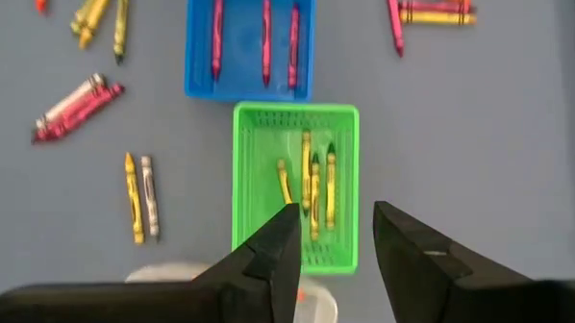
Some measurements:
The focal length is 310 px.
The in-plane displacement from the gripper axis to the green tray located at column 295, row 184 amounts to 2 centimeters to the left and 8 centimeters down.
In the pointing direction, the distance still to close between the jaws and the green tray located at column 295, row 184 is 21 centimeters.
